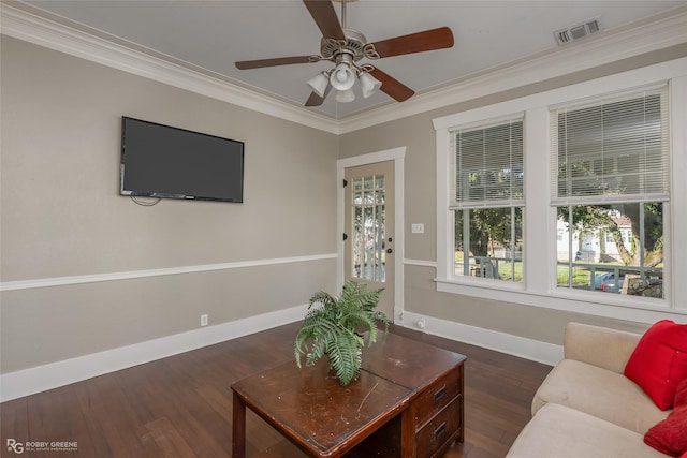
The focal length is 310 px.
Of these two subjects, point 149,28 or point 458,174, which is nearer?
point 149,28

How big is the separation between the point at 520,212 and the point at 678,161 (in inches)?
44.5

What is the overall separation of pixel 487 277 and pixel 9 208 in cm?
419

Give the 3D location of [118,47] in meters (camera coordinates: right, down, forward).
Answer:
(-1.93, -1.56, 2.68)

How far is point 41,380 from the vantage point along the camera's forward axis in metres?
2.38

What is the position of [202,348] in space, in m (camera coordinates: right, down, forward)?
(-1.46, 1.23, 3.23)

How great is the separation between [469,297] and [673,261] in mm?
1597

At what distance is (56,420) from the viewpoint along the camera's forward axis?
204 cm

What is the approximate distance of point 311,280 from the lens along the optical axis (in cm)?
435

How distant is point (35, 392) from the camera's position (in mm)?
2354

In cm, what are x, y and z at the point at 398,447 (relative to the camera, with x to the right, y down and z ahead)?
(26, 101, 144)

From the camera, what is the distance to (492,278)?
10.9 ft

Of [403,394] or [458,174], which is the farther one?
[458,174]

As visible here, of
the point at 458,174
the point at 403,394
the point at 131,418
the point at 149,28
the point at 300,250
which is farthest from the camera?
the point at 300,250

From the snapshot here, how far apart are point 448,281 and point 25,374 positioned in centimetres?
377

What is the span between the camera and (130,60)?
279 centimetres

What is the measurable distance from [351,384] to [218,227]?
2491 mm

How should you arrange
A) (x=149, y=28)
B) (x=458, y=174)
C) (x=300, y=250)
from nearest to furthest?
(x=149, y=28) < (x=458, y=174) < (x=300, y=250)

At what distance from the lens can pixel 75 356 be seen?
2.54 m

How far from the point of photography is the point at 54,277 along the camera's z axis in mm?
2457

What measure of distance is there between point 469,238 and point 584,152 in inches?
50.5

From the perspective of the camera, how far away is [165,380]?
2562mm

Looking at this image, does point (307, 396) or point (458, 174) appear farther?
point (458, 174)
